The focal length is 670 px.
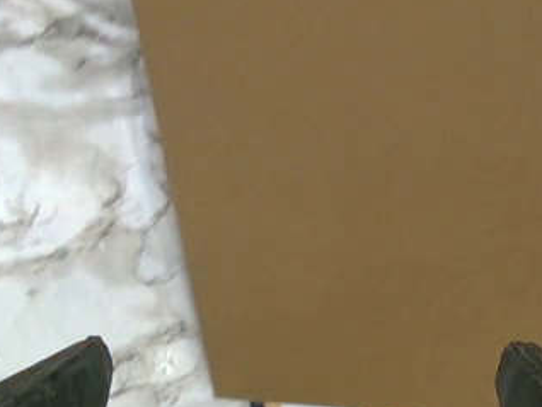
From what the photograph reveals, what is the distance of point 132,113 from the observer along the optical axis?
44.8 cm

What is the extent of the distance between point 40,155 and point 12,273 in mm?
71

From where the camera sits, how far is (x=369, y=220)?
36.6cm

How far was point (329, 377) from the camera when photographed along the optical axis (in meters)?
0.405

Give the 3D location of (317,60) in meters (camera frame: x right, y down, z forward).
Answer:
(0.025, -0.074, 0.358)

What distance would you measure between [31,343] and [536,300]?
289 millimetres

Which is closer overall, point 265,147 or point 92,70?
point 265,147

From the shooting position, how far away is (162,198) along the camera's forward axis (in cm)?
45.9

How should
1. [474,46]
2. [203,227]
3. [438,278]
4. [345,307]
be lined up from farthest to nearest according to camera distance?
[203,227] > [345,307] > [438,278] > [474,46]

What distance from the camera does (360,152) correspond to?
1.176 ft

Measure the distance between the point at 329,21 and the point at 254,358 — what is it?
8.47 inches

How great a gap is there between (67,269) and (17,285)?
0.030m

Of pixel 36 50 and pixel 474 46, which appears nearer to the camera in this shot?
pixel 474 46

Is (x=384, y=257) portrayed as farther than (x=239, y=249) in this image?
No

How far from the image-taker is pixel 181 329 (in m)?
0.461

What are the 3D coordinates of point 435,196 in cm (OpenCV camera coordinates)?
(8.6, -0.3, 34.4)

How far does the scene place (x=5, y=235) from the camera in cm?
39.8

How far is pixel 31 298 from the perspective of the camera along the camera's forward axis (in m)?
0.404

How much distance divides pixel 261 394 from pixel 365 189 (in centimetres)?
16.7

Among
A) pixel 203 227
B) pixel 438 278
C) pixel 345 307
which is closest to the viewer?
pixel 438 278

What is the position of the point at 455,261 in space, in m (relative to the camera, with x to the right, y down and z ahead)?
(0.098, 0.031, 0.346)

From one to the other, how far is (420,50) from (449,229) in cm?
9.1

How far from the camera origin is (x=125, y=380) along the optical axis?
1.429 ft
